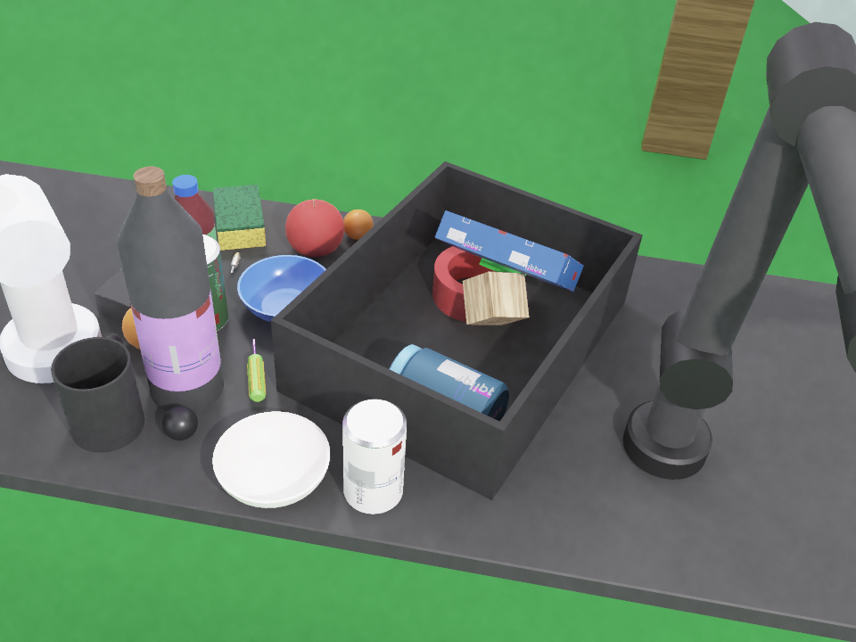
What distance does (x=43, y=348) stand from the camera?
1.117 meters

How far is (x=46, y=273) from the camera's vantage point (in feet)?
3.397

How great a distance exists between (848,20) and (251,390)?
3.288 meters

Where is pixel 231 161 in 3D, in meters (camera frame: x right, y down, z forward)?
(-0.598, -0.484, 2.814)

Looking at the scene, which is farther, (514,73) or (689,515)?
(514,73)

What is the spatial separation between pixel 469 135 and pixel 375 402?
2.149 meters

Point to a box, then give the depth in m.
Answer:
(509,251), 1.113 m

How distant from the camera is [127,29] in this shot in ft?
11.165

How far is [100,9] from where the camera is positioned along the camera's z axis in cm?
351.2

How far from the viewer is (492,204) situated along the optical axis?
1.305 meters

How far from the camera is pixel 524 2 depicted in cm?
376.3

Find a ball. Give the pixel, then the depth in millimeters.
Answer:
[180, 423], 1049 millimeters

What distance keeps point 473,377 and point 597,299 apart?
190 millimetres

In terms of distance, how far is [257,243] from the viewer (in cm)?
133.6

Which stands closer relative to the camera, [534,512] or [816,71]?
[816,71]

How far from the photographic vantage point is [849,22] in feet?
11.641

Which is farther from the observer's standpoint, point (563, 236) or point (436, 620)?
point (436, 620)

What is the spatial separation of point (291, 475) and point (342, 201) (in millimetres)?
1735

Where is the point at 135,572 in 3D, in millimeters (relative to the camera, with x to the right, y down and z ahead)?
(-563, 484, 1778)
